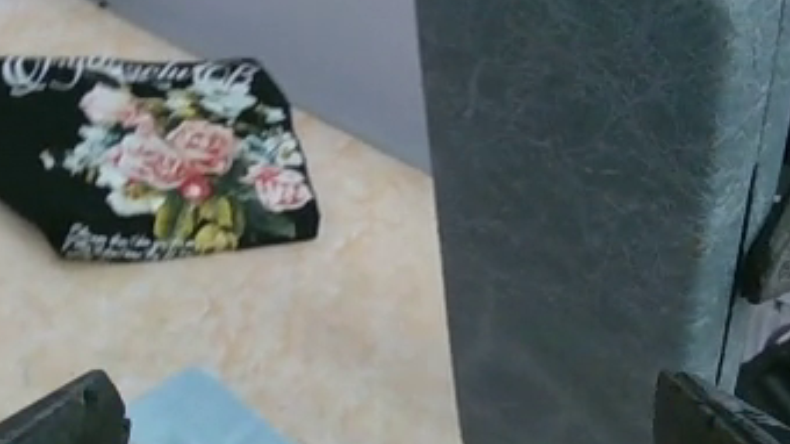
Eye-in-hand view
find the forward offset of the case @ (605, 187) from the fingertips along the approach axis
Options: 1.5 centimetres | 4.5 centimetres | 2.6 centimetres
4.5 centimetres
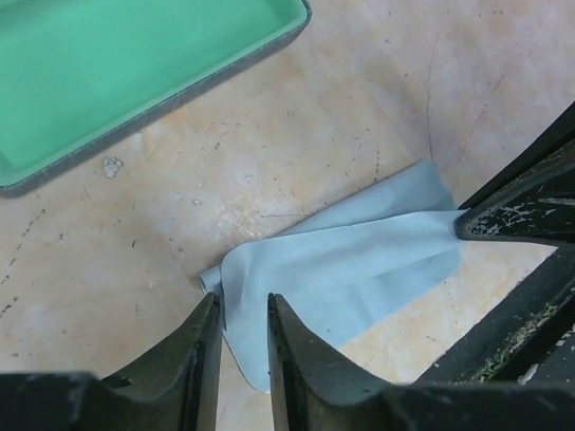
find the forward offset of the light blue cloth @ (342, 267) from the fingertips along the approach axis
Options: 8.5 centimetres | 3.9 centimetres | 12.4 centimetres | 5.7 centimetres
3.9 centimetres
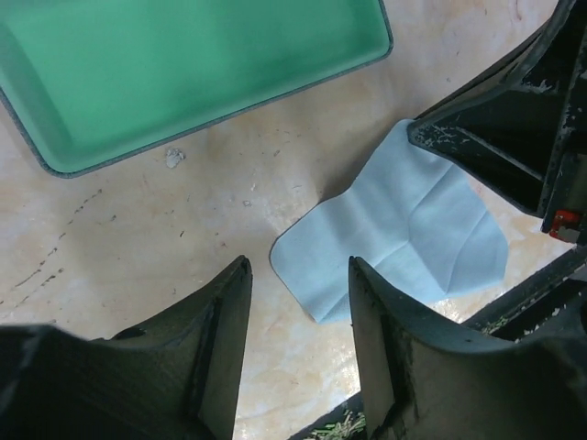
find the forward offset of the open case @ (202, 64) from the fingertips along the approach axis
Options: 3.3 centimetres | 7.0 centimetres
7.0 centimetres
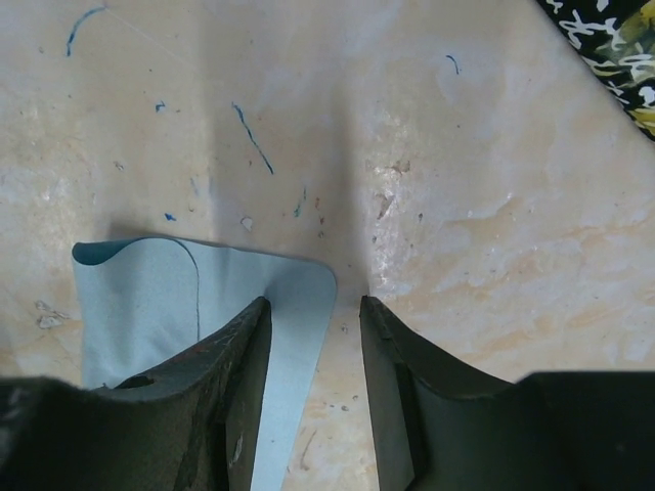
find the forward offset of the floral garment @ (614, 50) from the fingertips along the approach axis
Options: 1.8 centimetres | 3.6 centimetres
3.6 centimetres
